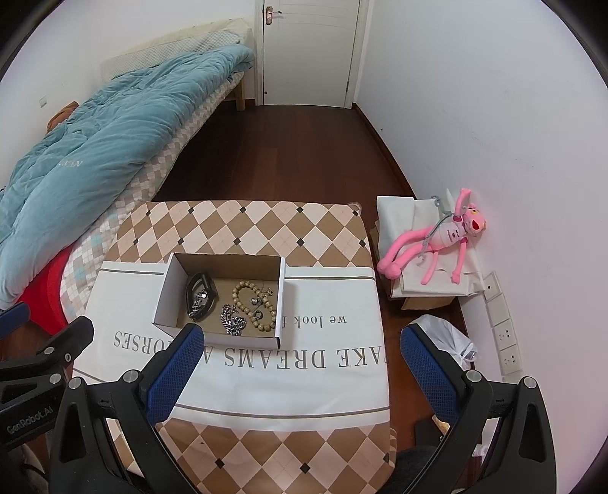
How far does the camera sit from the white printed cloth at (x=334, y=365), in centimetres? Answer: 32 centimetres
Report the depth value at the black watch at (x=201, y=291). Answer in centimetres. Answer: 37 centimetres
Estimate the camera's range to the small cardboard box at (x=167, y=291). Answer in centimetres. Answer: 31 centimetres
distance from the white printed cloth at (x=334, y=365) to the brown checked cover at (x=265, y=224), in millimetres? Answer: 291 millimetres
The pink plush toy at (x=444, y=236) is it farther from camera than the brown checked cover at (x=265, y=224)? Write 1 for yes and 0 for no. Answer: 1
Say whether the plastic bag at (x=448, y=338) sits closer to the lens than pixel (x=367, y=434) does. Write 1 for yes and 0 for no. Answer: 0
